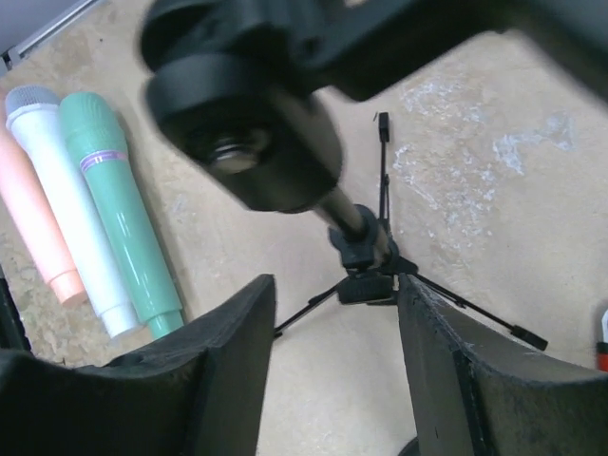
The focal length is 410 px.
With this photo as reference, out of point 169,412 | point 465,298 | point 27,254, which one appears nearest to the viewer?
point 169,412

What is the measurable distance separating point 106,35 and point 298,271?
301 millimetres

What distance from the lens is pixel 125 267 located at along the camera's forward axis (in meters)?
0.328

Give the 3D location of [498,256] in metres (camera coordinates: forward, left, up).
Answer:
(0.278, -0.136, -0.020)

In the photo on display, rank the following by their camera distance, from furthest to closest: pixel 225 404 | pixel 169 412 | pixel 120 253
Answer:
pixel 120 253, pixel 225 404, pixel 169 412

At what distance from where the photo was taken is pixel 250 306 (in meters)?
0.106

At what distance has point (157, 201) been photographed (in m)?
0.363

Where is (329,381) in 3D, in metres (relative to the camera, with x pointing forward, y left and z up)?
(0.297, -0.019, -0.111)

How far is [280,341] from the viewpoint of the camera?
1.024ft

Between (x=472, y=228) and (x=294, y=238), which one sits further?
(x=294, y=238)

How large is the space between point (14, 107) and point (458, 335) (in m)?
0.409

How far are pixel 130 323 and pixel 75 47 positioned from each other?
28.1 cm

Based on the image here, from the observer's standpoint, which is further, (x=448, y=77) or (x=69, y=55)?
(x=69, y=55)

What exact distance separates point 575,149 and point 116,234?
34.7cm

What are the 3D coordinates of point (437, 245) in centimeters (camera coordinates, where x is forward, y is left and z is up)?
(29.2, -9.7, -1.3)

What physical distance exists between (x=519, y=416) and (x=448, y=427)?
0.030m

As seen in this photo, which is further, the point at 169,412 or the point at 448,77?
the point at 448,77

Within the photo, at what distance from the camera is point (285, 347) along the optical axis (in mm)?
310

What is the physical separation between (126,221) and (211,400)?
287 mm

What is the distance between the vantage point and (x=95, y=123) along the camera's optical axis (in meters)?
0.351

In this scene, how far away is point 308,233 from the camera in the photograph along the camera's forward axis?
32.1cm

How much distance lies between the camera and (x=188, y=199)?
35.6 centimetres

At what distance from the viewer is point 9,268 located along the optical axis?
15.56 inches
